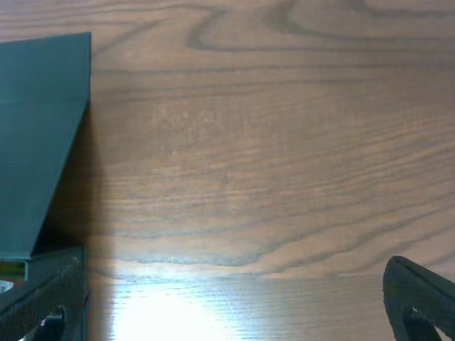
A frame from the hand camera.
> How far ahead of your fingertips is the lid located at (6, 119), counting only the way the gripper faces?
About 266 mm.
> How far to the left or right of where the gripper is pointing is the lid located at (6, 119)?
Left by 256 mm.
